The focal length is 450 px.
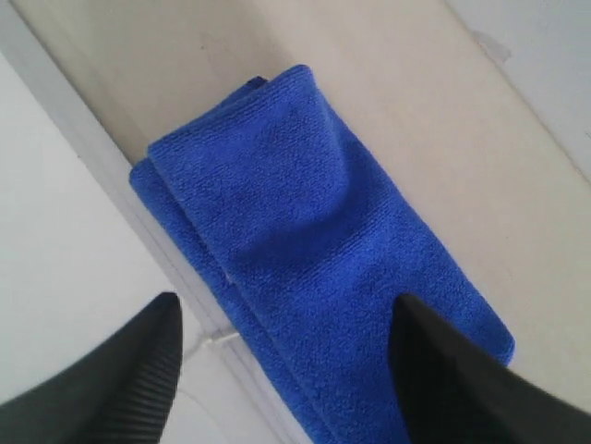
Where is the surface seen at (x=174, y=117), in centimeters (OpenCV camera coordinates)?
(-5.0, -3.6, 19.3)

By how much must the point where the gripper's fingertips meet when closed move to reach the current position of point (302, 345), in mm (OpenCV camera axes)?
(3, 14, 29)

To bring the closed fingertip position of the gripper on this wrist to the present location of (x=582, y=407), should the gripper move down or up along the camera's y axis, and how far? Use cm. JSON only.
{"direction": "down", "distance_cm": 5.6}

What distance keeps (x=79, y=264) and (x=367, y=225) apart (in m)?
0.112

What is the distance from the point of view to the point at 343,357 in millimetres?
150

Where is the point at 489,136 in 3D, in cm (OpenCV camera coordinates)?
(9.0, -3.1, 21.1)

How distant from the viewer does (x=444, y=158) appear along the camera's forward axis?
20.6cm

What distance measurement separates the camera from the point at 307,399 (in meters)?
0.155

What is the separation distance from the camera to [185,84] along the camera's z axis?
0.196 m

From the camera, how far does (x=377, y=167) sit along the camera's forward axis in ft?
0.574

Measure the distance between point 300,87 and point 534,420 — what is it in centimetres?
12.8

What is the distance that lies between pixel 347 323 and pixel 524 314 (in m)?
0.094

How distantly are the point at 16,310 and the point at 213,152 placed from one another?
98mm

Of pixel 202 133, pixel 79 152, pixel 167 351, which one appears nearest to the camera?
pixel 167 351

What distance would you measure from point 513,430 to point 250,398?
0.435 ft

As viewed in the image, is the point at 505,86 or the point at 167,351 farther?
the point at 505,86

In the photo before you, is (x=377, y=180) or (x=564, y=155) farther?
(x=564, y=155)

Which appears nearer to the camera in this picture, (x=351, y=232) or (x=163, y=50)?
(x=351, y=232)

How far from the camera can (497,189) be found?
0.207 metres

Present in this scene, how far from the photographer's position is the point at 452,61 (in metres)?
0.214

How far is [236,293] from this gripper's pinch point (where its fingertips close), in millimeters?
42

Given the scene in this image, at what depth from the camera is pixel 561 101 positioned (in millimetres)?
212

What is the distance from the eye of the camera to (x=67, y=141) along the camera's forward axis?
0.185 m

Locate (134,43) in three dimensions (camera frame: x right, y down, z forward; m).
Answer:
(-0.068, -0.068, 0.197)

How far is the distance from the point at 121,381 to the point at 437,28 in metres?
0.204

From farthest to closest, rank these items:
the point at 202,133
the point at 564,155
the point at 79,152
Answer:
the point at 564,155
the point at 79,152
the point at 202,133

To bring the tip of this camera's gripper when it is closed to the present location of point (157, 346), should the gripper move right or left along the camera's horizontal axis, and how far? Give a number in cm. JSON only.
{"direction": "left", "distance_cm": 2.6}
